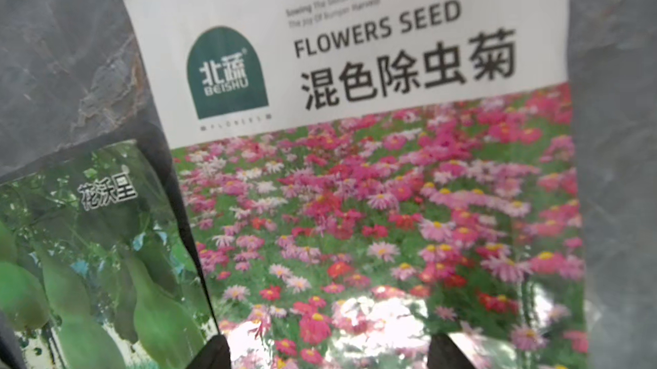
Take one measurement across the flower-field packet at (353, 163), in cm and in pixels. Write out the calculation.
Real span ~ 11.5 cm
Opposite edges: (176, 171), (575, 155)
Apparent span = sqrt((575 - 176)**2 + (171 - 155)**2) = 399 px
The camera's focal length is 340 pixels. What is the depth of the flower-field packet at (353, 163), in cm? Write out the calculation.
Depth = focal length * real span / apparent span = 340 * 11.5 / 399 = 9.8 cm
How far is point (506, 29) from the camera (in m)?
0.079
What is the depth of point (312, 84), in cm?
9.5
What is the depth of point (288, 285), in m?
0.116
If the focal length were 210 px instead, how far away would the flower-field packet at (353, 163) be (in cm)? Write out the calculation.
Depth = focal length * real span / apparent span = 210 * 11.5 / 399 = 6.1 cm
